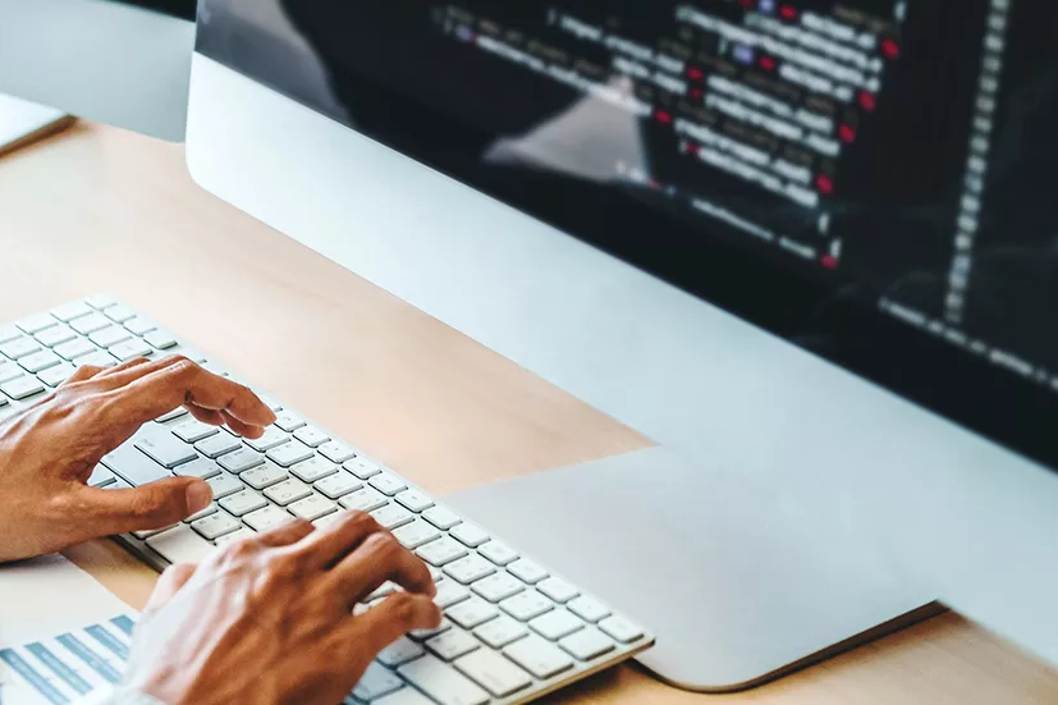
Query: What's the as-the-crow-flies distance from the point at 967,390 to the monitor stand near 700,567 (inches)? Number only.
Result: 7.8
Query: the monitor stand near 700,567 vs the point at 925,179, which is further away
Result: monitor stand near 700,567
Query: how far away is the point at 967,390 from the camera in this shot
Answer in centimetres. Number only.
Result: 91.6
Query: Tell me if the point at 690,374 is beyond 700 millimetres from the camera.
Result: yes
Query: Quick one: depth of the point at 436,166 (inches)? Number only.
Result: 43.3
